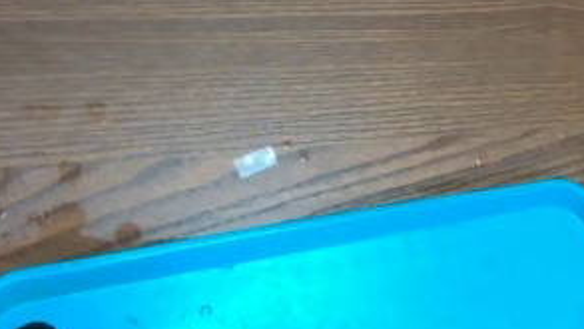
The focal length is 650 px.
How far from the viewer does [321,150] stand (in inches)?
16.27

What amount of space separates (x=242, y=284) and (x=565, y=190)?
226 millimetres

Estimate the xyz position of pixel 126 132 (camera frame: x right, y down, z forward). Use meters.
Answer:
(-0.093, -0.019, 0.389)

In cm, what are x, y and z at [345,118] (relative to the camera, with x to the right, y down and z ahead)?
(3.7, -3.0, 42.3)

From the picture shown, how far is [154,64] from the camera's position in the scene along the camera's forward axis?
1.331 feet

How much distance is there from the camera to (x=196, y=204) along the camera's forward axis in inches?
15.15

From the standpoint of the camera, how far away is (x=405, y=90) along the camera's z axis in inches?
17.35

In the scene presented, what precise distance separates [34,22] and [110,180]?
10.6cm

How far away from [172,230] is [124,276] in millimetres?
36

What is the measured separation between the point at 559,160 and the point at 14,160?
1.153 ft

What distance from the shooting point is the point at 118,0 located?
41.3 cm

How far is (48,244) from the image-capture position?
361 mm

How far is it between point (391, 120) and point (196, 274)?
16.0 cm

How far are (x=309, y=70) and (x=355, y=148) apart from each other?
6.0 centimetres

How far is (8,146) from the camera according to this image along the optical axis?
372mm

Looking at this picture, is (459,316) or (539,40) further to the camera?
(539,40)

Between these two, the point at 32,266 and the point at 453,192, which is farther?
the point at 453,192

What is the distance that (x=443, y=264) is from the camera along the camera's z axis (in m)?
0.404

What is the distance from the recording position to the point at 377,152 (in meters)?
0.422

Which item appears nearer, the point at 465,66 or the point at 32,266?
the point at 32,266

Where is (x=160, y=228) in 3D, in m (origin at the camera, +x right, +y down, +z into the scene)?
(-0.071, 0.035, 0.377)
